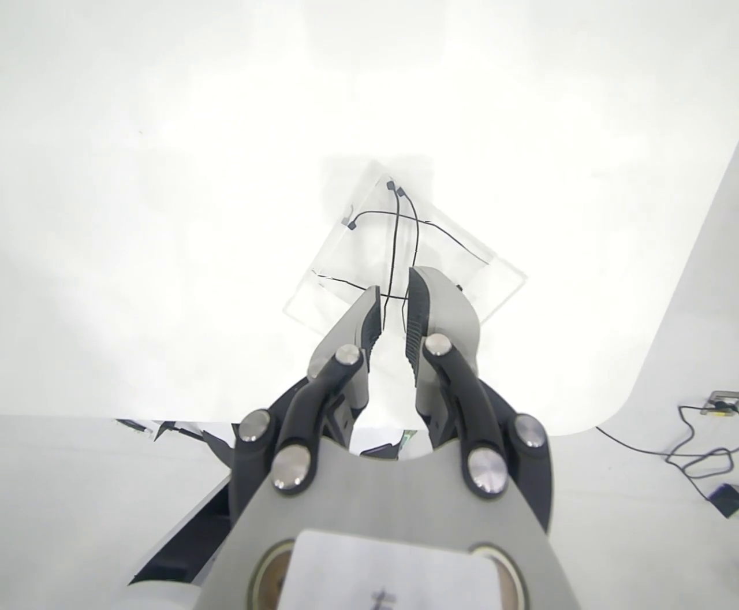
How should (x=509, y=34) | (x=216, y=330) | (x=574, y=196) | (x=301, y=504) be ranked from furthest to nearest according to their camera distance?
(x=216, y=330), (x=574, y=196), (x=509, y=34), (x=301, y=504)

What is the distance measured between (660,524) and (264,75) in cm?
225.1

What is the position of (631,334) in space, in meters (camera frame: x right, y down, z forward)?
(0.171, 0.035, 0.183)

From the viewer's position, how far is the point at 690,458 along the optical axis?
3.624 ft

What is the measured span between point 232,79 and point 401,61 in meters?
0.091

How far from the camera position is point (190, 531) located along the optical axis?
47.0 cm

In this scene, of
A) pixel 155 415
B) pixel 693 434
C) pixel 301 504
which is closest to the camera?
pixel 301 504

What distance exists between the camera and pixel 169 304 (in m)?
0.194

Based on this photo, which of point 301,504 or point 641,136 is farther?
point 641,136

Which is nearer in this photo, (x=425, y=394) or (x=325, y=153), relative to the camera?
(x=425, y=394)

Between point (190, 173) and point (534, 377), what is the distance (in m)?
0.277

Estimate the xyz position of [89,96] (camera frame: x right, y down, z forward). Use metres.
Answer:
(-0.172, -0.107, 0.145)

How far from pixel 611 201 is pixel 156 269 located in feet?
0.988

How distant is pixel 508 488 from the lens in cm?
5.4

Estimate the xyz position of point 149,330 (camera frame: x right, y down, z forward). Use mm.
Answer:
(-192, 36, 204)

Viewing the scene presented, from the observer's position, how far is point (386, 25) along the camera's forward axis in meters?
0.126

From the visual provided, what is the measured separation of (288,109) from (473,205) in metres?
0.118

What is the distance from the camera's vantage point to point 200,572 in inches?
18.81

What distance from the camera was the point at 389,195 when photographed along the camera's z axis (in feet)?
0.512

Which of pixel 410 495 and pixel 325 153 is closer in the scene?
pixel 410 495

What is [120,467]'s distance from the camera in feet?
4.560

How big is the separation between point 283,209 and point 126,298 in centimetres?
14.7

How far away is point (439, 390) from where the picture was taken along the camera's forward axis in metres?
0.082
